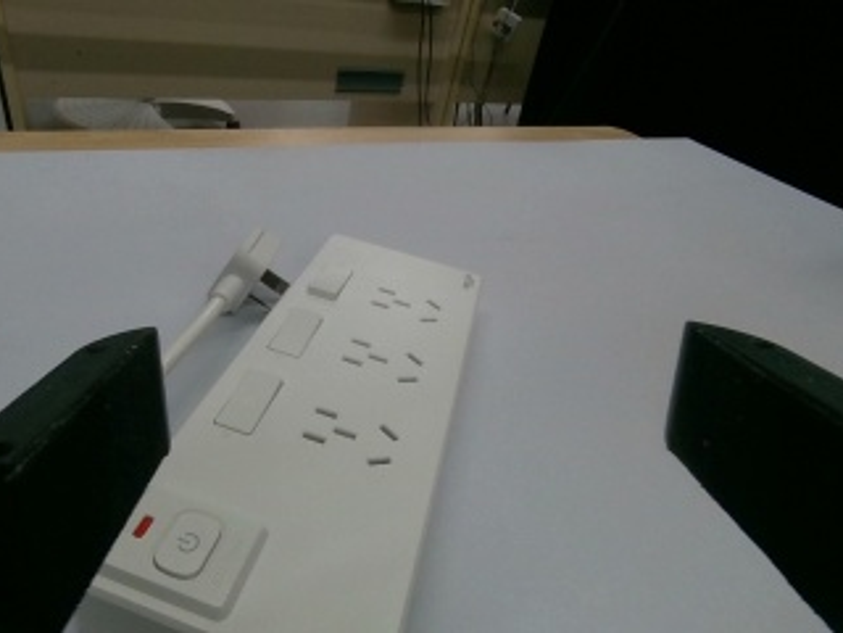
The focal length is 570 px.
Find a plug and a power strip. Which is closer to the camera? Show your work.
Plug: pixel (246, 275), depth: about 26.3 cm
Power strip: pixel (325, 423), depth: about 19.9 cm
Comparison: 19.9 < 26.3
Answer: power strip
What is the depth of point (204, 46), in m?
1.398
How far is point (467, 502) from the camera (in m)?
0.210
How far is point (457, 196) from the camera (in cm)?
44.4
